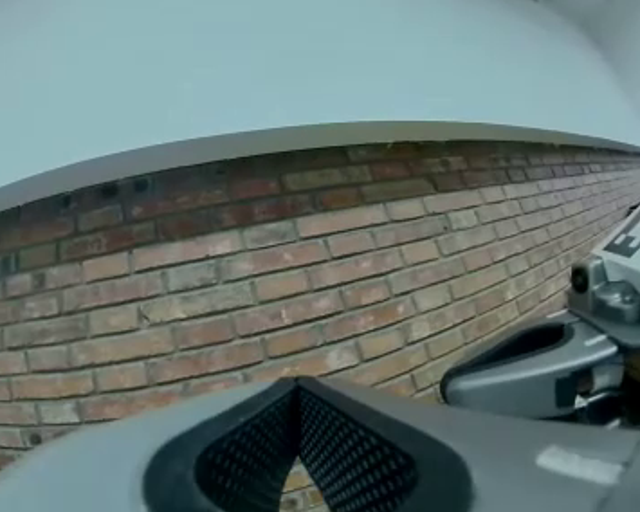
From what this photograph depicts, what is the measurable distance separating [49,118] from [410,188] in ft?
2.816

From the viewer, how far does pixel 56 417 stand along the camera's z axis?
366 mm

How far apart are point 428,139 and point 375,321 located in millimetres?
506

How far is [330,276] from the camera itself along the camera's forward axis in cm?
59.6

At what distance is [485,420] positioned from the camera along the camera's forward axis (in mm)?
71

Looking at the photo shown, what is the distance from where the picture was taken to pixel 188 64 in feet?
1.487

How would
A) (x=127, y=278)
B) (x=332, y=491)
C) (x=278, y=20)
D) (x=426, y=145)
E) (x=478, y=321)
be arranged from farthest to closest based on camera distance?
(x=426, y=145), (x=478, y=321), (x=278, y=20), (x=127, y=278), (x=332, y=491)

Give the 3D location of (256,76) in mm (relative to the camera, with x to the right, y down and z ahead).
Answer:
(-123, -374, 490)

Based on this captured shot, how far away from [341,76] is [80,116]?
56.2 cm

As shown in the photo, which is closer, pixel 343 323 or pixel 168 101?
pixel 168 101

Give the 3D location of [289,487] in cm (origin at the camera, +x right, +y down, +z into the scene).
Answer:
(-5.1, 48.9, 47.3)

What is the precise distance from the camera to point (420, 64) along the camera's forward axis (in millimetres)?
646

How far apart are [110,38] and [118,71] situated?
5.27 inches

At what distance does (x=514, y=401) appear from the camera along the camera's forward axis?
133mm

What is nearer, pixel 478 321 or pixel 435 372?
pixel 435 372

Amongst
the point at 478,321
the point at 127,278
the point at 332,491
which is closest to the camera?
the point at 332,491

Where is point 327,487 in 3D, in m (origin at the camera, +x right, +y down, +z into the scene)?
(0.005, 0.089, 0.087)

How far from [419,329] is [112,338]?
674mm

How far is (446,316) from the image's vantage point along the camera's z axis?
0.656m

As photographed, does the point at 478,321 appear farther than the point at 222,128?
Yes

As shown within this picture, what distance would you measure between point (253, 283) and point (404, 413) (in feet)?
1.622

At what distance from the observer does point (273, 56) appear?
513mm

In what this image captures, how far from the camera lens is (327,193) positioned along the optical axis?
0.636 metres
